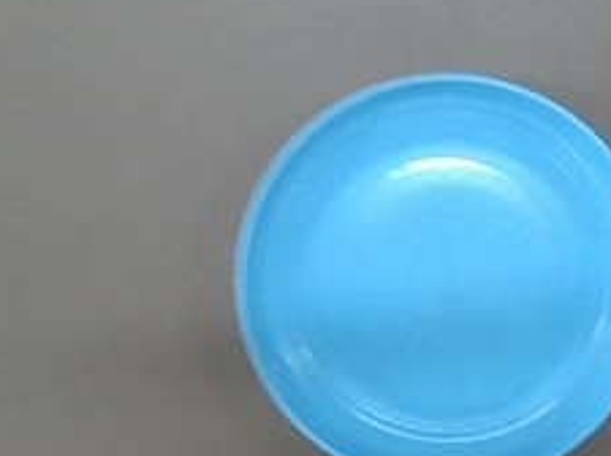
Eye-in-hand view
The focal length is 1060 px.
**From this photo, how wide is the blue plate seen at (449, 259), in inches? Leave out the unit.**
7.7

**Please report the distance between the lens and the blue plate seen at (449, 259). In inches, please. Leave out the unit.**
20.0

